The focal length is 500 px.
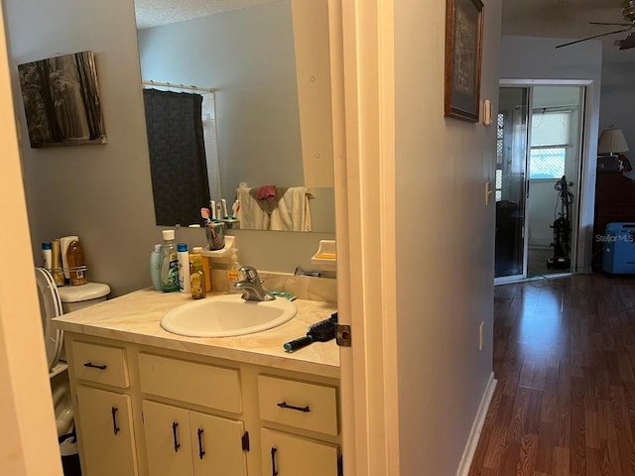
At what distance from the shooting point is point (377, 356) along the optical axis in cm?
113

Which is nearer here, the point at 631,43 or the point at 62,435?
the point at 62,435

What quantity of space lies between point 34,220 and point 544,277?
15.6 feet

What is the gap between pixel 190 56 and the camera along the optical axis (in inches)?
78.7

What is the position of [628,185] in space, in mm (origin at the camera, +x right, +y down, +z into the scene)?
(3291, -551, 5250)

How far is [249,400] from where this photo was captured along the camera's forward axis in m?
1.49

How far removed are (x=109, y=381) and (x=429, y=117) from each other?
136 cm

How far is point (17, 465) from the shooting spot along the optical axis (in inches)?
16.9

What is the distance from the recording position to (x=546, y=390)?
2.76 meters

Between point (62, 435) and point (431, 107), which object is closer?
point (431, 107)

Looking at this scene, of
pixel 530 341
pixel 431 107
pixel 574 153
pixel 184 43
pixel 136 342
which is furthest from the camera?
pixel 574 153

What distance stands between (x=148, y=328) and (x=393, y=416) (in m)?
0.88

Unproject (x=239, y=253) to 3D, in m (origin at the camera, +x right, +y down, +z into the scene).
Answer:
(-0.32, 0.06, 2.05)

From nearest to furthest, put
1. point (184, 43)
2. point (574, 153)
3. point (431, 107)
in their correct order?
point (431, 107)
point (184, 43)
point (574, 153)

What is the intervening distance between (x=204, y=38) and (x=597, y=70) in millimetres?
4512

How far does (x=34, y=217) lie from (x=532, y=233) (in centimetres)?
609

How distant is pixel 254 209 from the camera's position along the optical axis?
201cm

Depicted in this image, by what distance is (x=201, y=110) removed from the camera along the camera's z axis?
2.02 metres

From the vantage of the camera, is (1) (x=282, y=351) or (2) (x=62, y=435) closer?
(1) (x=282, y=351)

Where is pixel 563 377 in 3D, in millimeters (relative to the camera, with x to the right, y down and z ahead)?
(1435, 815, 2900)

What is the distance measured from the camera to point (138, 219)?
2.22 meters

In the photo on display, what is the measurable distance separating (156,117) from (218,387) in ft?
3.89

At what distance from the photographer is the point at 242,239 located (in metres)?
2.04
